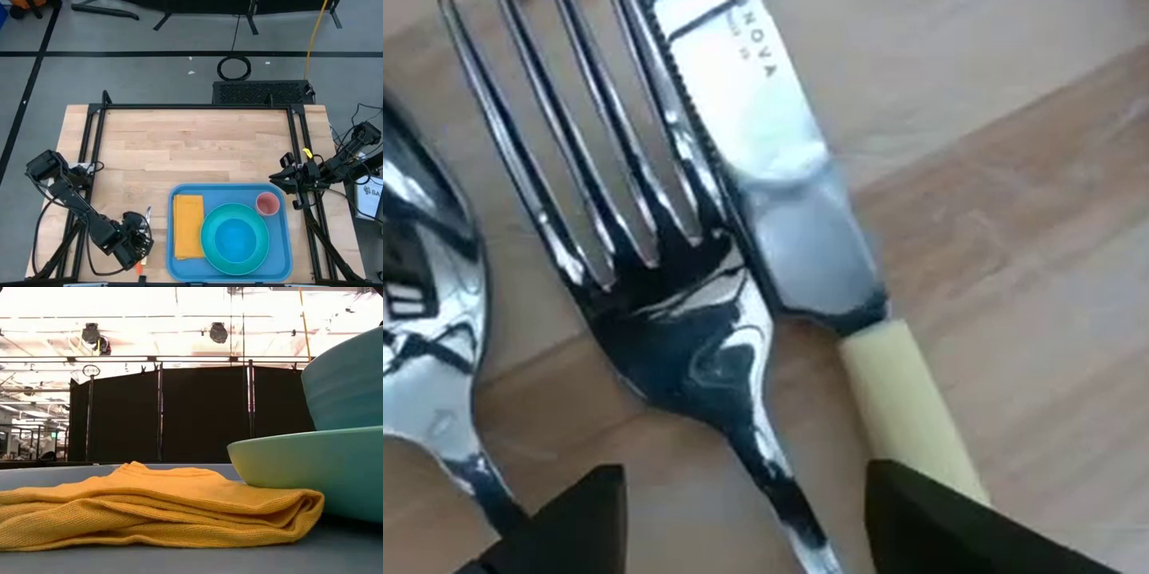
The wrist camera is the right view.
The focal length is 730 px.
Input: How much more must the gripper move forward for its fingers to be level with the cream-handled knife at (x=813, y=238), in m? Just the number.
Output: 0.01
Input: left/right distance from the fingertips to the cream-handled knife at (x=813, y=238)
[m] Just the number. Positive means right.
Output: 0.01
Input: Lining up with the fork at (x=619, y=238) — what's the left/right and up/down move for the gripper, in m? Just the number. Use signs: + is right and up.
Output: (-0.02, 0.04)
